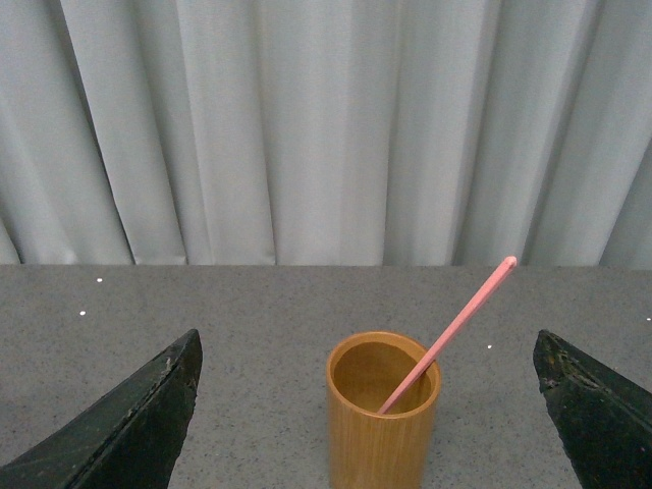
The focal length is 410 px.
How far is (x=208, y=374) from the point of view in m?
0.449

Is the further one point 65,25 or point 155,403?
point 65,25

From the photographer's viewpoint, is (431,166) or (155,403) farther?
(431,166)

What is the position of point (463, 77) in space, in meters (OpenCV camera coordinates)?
(0.174, -0.218, 0.512)

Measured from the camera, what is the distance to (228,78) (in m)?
0.488

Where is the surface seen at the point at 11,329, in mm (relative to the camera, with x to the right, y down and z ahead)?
(-400, 102, 510)

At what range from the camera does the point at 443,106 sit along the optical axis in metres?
0.537

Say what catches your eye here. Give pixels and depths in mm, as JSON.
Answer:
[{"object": "wooden holder", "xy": [381, 448], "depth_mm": 267}]

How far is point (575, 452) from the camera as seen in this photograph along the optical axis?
0.282 ft

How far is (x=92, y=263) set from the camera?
638mm

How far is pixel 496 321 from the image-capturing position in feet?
1.726

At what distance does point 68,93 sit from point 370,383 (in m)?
0.510

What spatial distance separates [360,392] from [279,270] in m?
0.308

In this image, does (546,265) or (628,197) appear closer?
(628,197)

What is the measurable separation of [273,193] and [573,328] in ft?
1.456

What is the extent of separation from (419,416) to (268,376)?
0.229 meters

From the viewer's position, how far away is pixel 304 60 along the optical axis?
0.499 m

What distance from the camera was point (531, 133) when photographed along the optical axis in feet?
1.852
